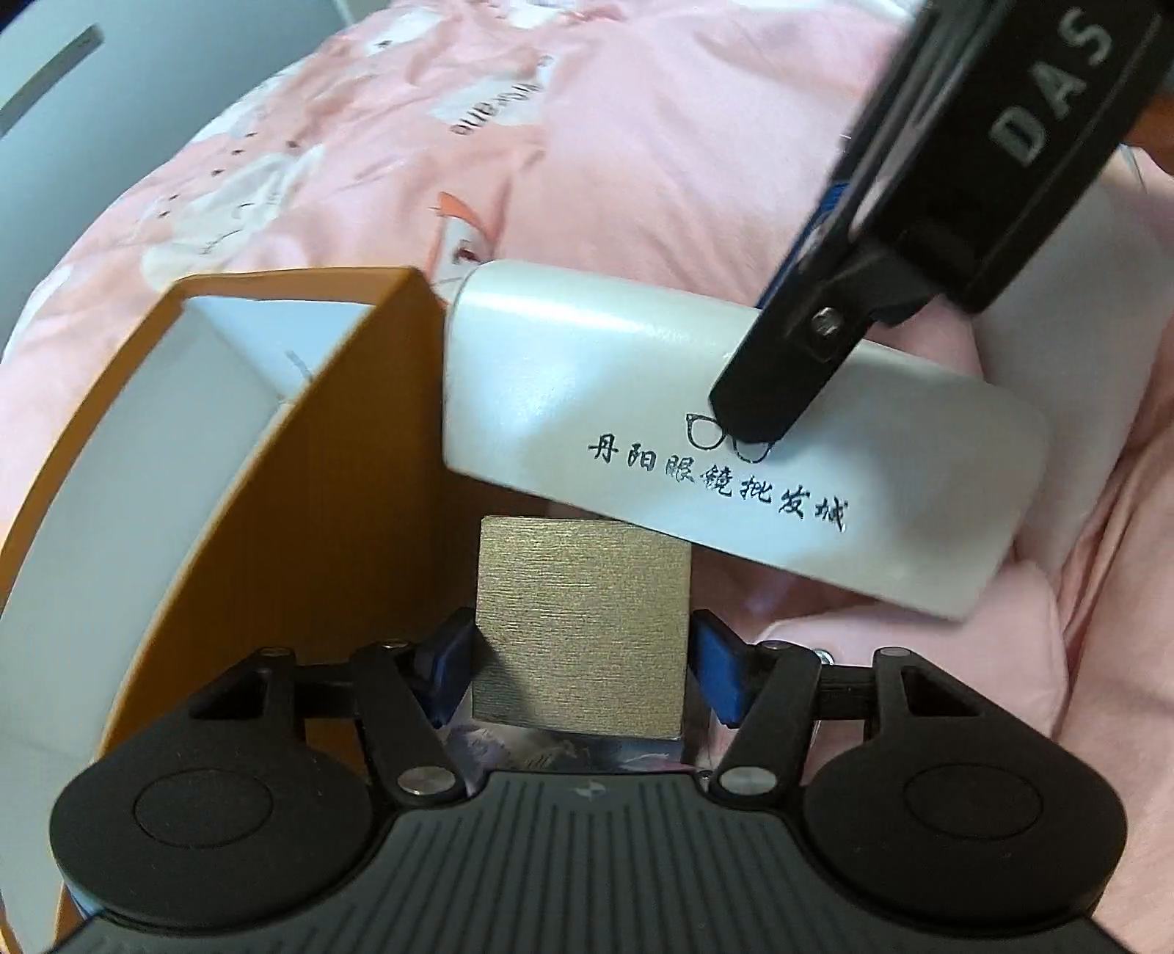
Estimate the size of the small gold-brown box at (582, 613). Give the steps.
Physical span ≈ 5.6 cm
Edges: (577, 733), (586, 520)
Span in the image = √((586 − 577)² + (733 − 520)²) = 213 px
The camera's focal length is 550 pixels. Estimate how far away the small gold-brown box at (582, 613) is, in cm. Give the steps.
Distance = focal length × physical span / span in the image = 550 × 5.6 / 213 = 14.5 cm
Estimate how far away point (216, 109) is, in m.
1.14
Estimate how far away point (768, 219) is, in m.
0.17
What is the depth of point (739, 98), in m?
0.17
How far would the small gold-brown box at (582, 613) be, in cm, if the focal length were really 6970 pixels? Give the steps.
Distance = focal length × physical span / span in the image = 6970 × 5.6 / 213 = 183.2 cm
